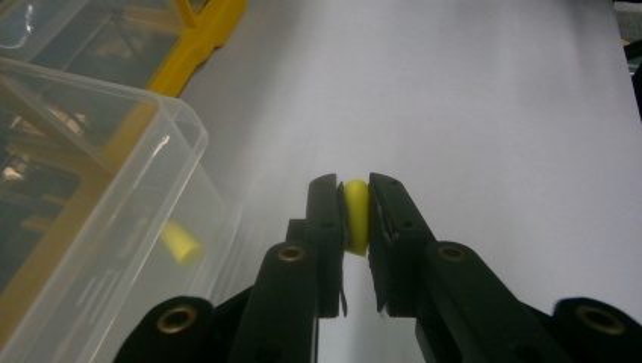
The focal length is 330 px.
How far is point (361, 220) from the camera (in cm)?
9.0
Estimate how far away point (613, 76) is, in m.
0.241
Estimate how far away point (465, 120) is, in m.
0.225
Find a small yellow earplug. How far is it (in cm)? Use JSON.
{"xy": [185, 250], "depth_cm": 14.6}
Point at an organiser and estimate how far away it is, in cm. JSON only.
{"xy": [112, 210], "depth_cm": 8.3}
